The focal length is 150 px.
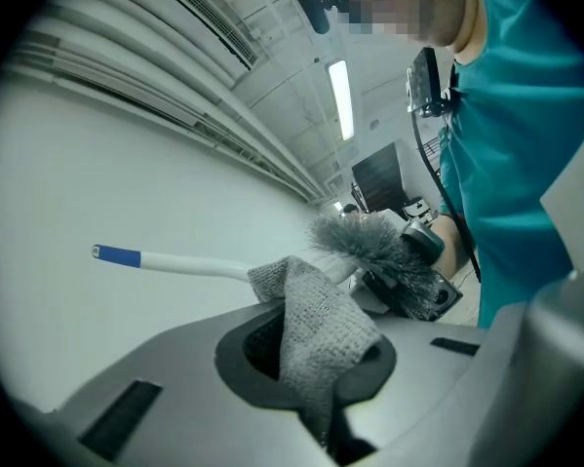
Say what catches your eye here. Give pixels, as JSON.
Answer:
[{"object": "handle", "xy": [191, 264]}, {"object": "bristles", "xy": [370, 247]}, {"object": "cloth", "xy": [313, 330]}]

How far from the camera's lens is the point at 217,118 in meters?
0.91

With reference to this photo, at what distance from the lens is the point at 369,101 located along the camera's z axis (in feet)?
5.02

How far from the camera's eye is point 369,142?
95.91 inches

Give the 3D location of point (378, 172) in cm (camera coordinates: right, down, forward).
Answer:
(216.0, -152.5, 315.1)

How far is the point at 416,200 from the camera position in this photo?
278.3 cm

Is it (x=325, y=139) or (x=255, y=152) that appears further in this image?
(x=325, y=139)

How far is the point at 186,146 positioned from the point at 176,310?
1177mm

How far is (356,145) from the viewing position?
2.42m

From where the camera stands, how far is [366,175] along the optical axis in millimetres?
3265

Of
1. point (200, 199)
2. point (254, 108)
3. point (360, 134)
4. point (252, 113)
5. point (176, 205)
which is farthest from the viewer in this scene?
point (360, 134)

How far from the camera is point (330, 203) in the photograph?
14.656 feet

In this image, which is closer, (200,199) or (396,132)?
(200,199)

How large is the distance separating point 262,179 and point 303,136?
901 mm

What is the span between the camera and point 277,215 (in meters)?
1.79

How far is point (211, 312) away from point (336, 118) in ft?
8.34

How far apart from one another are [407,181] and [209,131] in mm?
4290

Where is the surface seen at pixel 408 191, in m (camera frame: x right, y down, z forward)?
(3.154, -1.120, 3.260)
